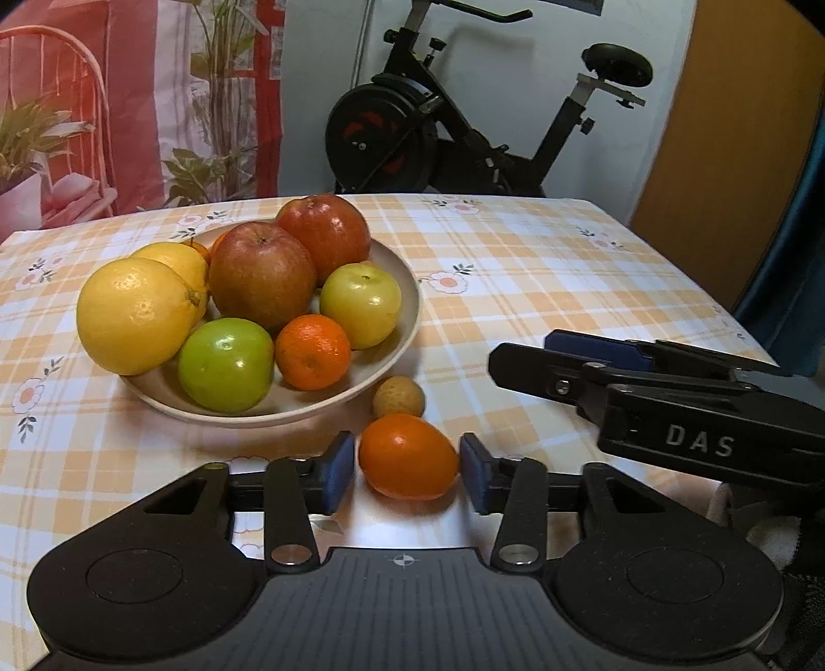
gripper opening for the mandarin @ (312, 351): 3.7 centimeters
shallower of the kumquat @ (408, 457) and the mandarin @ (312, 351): the kumquat
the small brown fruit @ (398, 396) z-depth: 17.8 centimeters
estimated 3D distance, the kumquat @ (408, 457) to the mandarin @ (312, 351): 7.2 centimeters
